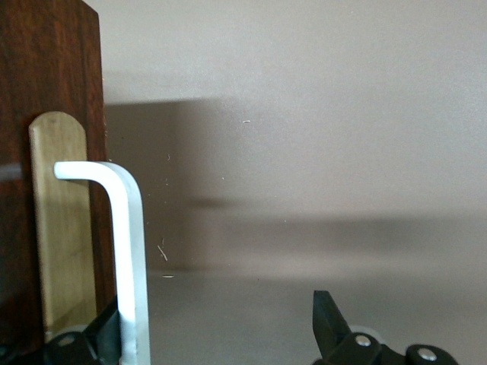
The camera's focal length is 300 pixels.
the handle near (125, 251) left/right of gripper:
left
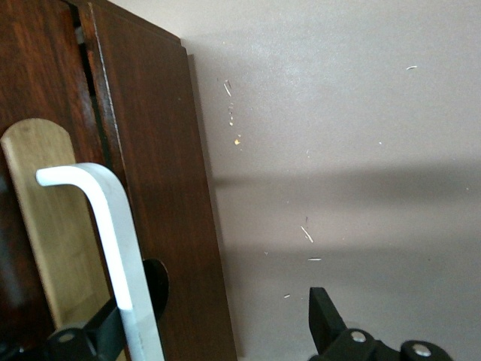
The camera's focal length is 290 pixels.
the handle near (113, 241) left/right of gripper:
left
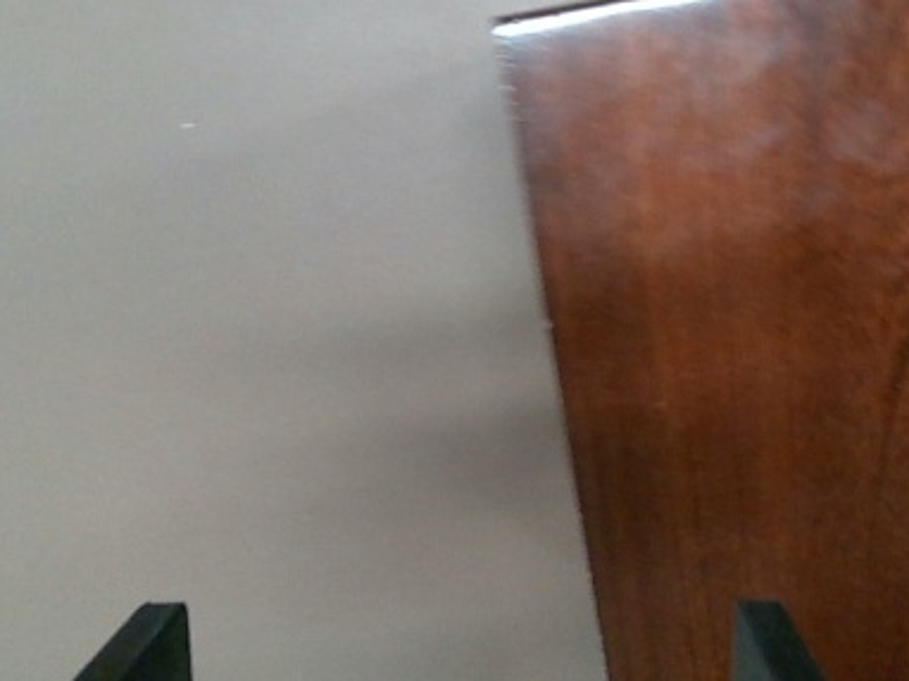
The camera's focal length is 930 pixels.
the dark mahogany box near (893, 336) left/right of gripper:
right
